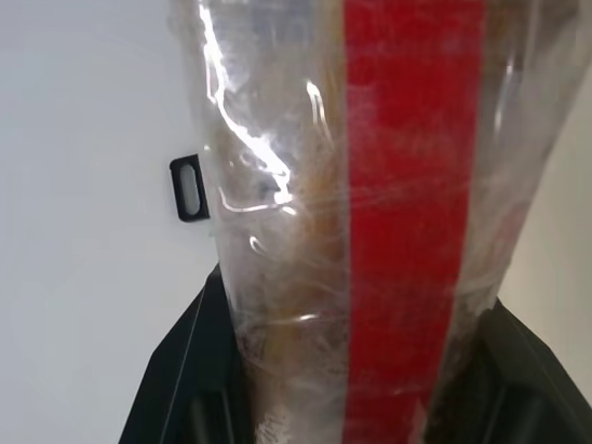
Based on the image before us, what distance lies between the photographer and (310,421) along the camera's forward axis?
6.6cm

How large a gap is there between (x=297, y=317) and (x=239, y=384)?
1.4 cm

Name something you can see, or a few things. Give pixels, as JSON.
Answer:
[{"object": "red label strip", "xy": [407, 178]}]

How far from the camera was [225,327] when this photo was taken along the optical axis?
2.59 inches

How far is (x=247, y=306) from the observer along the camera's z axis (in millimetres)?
63

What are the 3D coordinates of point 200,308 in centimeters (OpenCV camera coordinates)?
(-1.6, 1.4, 7.0)

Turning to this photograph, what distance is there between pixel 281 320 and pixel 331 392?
0.046 ft

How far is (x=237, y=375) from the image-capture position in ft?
0.208

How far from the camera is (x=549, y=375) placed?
63mm

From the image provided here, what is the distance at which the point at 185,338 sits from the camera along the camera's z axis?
0.065m

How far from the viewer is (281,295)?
0.061m

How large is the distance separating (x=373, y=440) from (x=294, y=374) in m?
0.018

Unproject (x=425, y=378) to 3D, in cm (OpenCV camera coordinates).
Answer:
(1.9, 2.4, 6.4)

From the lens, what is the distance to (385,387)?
2.50 inches
